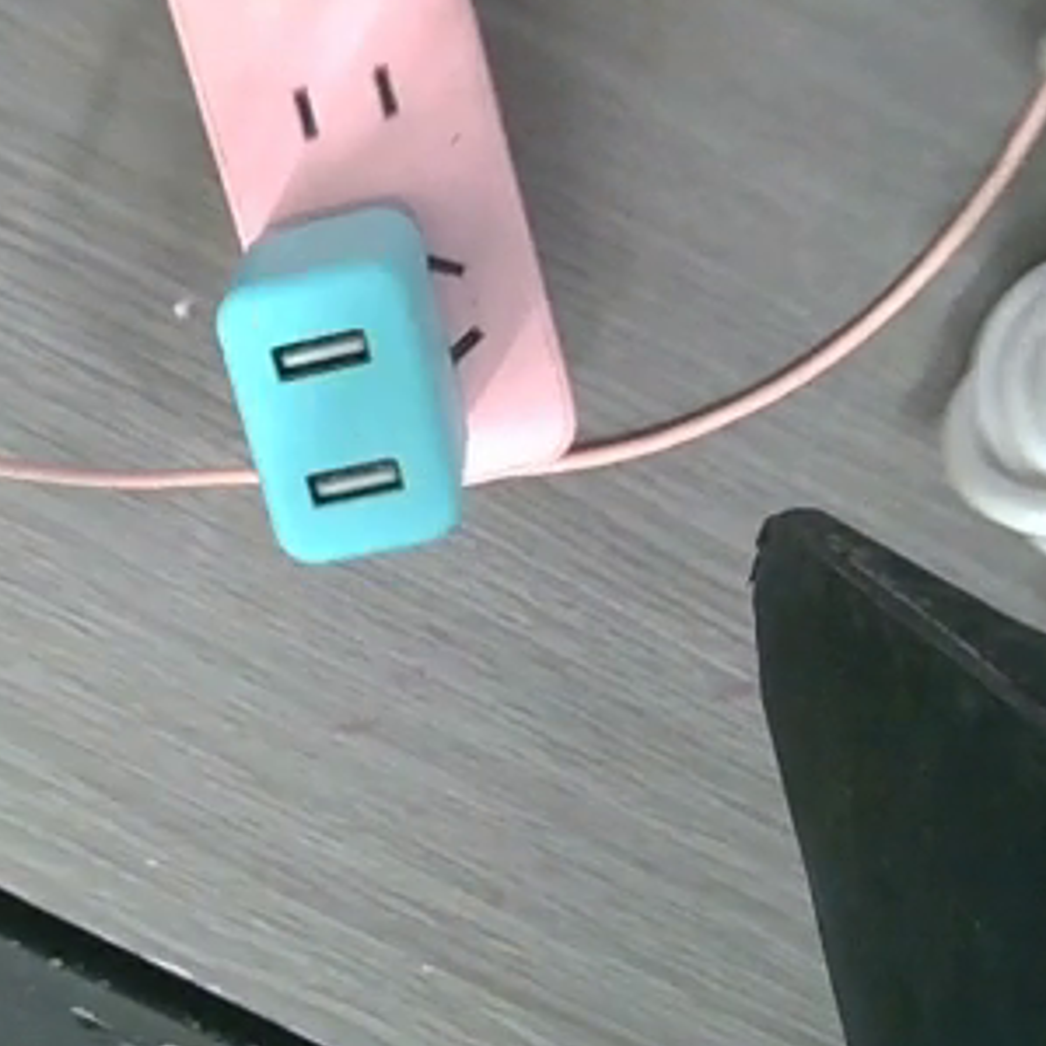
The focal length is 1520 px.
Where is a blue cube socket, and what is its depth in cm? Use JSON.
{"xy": [330, 337], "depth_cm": 19.6}
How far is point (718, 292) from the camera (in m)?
0.26
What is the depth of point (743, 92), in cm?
25.3
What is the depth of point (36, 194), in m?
0.27
